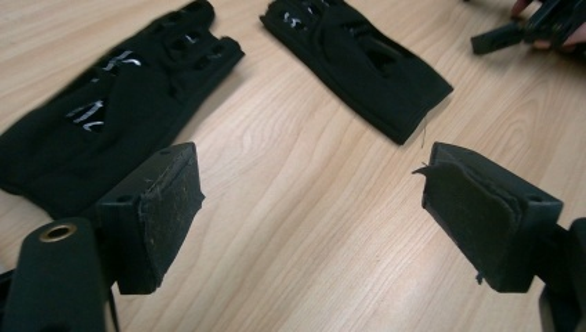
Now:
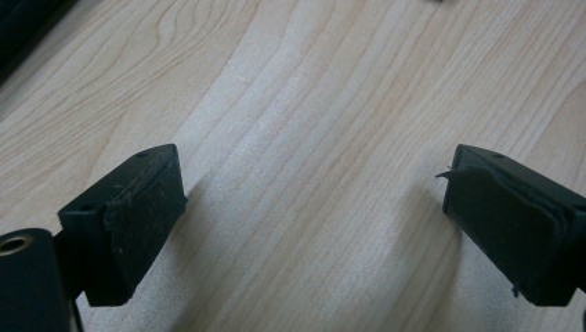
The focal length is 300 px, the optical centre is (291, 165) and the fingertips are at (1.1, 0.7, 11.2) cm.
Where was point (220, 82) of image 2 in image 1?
[277, 180]
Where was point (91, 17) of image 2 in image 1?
[203, 126]
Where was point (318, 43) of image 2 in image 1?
[331, 164]
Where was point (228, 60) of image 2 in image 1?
[282, 167]
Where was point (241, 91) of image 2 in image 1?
[288, 188]
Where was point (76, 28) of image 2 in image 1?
[195, 133]
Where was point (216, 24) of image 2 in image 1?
[275, 142]
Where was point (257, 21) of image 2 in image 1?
[298, 144]
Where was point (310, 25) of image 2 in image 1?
[327, 151]
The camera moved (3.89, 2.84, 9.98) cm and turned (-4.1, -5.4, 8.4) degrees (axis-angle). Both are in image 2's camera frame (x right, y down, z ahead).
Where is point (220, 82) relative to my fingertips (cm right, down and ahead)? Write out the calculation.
In image 1: (277, 180)
Lens distortion: small
Without the rotation = (277, 180) rotated by (4.1, 5.4, -8.4) degrees = (306, 158)
Shift in x = 306 − 220 = 86 px
Pixels from centre = 306 − 291 = 15 px
Depth = (focal length × move right − pixels from centre × move ahead) / shift = (300 × 3.89 − 15 × 9.98) / 86 = (1167 − 149.7) / 86 = 1017.3 / 86 = 11.8 cm
Right of the camera = (x − centre x) × depth / focal length = (220 − 291) × 11.8 / 300 = -2.8 cm
Down from the camera = (y − centre y) × depth / focal length = (82 − 165) × 11.8 / 300 = -3.3 cm
Offset = (right, down, depth) − fingertips = (-2.8, -3.3, 11.8) − (1.1, 0.7, 11.2) = (-3.9, -4.0, 0.6) cm
Between the fingers? no
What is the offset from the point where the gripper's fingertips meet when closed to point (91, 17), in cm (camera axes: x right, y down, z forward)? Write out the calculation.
In image 1: (203, 126)
Lens distortion: small
Without the rotation = (203, 126) rotated by (4.1, 5.4, -8.4) degrees = (226, 116)
Shift in x = 226 − 91 = 135 px
Pixels from centre = 226 − 291 = -65 px
Depth = (focal length × move right − pixels from centre × move ahead) / shift = (300 × 3.89 − (-65) × 9.98) / 135 = (1167 − (-648.7)) / 135 = 1815.7 / 135 = 13.4 cm
Right of the camera = (x − centre x) × depth / focal length = (91 − 291) × 13.4 / 300 = -8.9 cm
Down from the camera = (y − centre y) × depth / focal length = (17 − 165) × 13.4 / 300 = -6.6 cm
Offset = (right, down, depth) − fingertips = (-8.9, -6.6, 13.4) − (1.1, 0.7, 11.2) = (-10.0, -7.3, 2.2) cm
Between the fingers? no
